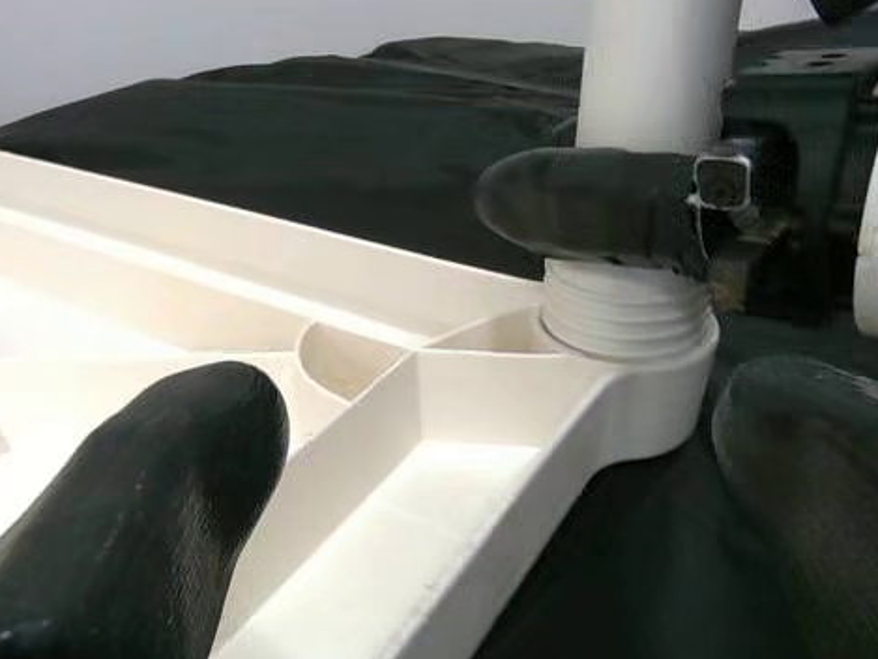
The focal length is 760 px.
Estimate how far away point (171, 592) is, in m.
0.066
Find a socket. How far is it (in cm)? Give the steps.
Pixel: (629, 319)
Edge pixels: (542, 302), (711, 325)
Apparent size = sqrt((711 - 542)**2 + (325 - 302)**2) = 171 px
True size ~ 4.9 cm
Distance from the camera = focal length * true size / apparent size = 760 * 4.9 / 171 = 21.8 cm
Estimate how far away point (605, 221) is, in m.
0.182
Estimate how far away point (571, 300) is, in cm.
21.2
